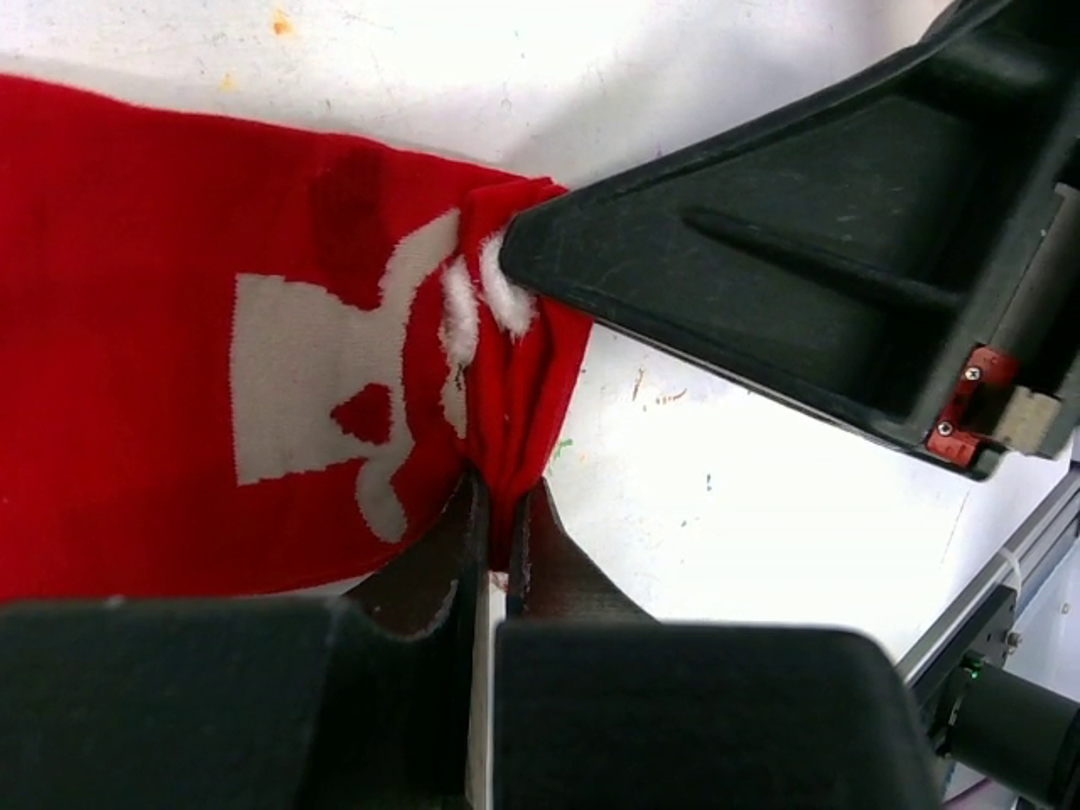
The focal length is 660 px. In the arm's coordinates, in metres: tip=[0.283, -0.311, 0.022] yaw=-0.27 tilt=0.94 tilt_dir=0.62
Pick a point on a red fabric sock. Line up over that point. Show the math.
Red fabric sock: at (267, 338)
Going straight down, the gripper lands at: (494, 481)
Error right in the image ≈ -0.049 m
Error up in the image ≈ 0.036 m
Image right, in the arm's axes = (cos(yaw), sin(yaw)) = (cos(-0.27), sin(-0.27)) = (0.964, -0.267)
Image up, in the arm's axes = (-sin(yaw), cos(yaw)) = (0.267, 0.964)
Move = error right * image right + error up * image up = -0.049 * (0.964, -0.267) + 0.036 * (0.267, 0.964) = (-0.038, 0.048) m
New position = tip + move = (0.283, -0.311) + (-0.038, 0.048) = (0.245, -0.263) m
Length of the move = sqrt((-0.038)^2 + 0.048^2) = 0.061 m
Lined up before the move (within 0.02 m)? 0.061 >= 0.02, so no
